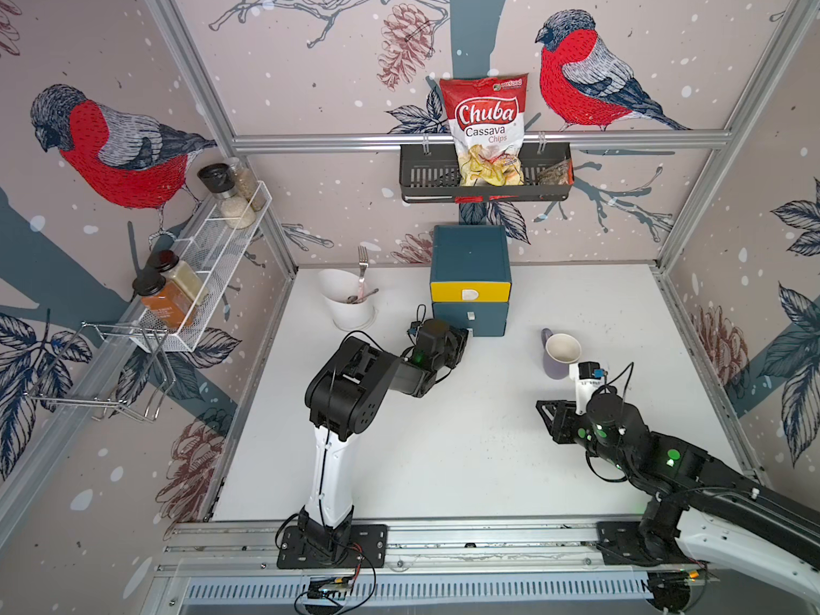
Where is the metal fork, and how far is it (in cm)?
(364, 256), 104.6 cm
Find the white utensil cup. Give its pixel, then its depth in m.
(358, 313), 1.026 m
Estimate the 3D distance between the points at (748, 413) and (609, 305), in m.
0.410
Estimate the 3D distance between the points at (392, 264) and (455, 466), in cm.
66.0
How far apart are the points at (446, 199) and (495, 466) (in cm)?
61.5
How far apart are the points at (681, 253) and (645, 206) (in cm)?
19.0
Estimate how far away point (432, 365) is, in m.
0.828
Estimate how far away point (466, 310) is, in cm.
97.0
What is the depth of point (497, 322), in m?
1.013
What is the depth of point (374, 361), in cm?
62.3
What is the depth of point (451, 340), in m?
0.833
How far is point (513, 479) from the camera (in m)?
0.833
